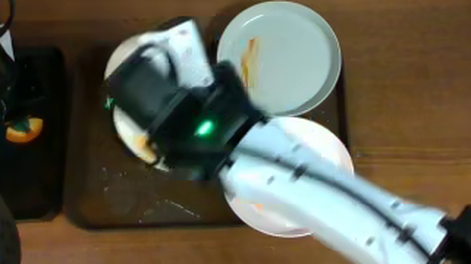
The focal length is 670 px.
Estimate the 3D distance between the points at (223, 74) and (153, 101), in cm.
13.3
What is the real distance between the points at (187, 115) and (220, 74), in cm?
11.6
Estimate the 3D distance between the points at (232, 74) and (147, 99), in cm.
14.0
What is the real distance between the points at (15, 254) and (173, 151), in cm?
15.9
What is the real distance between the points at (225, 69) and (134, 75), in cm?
14.1
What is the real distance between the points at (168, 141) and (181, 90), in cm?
5.3
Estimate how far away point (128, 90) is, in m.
0.60
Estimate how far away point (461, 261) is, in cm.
53.1
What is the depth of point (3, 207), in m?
0.56
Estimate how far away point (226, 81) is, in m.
0.72
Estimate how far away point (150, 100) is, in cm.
59.8
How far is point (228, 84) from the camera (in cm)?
71.8
